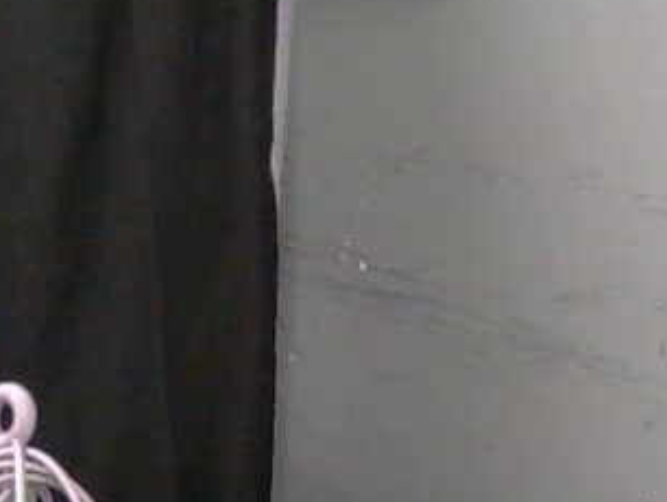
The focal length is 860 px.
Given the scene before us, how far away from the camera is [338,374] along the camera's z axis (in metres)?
0.878

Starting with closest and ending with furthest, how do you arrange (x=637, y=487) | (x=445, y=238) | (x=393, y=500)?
(x=637, y=487) → (x=445, y=238) → (x=393, y=500)

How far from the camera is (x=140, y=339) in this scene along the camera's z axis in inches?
34.77

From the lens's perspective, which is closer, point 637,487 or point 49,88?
point 637,487

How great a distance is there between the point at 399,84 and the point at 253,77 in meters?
0.153

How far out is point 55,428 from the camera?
86.4 cm

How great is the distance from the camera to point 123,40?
32.39 inches

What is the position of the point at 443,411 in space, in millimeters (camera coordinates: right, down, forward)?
(104, 151, 794)

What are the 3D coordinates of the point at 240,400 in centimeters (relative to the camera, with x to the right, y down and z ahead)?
(-9.5, 15.6, 90.0)

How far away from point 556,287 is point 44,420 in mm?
510

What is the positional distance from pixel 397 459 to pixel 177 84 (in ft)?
1.371

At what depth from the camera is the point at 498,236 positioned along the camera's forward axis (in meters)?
0.738

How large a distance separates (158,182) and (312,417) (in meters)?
0.287

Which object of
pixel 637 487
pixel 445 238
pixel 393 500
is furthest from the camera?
pixel 393 500

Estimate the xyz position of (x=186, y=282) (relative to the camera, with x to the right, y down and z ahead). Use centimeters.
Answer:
(-14.6, 3.3, 88.4)

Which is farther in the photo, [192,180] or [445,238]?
[192,180]

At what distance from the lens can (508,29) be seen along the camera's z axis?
713 millimetres

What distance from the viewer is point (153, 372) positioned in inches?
35.32

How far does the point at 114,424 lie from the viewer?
89.3cm

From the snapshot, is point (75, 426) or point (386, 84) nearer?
point (386, 84)

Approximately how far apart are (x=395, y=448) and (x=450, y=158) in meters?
0.289

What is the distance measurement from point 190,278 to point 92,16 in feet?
0.845

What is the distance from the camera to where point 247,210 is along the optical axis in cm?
87.8
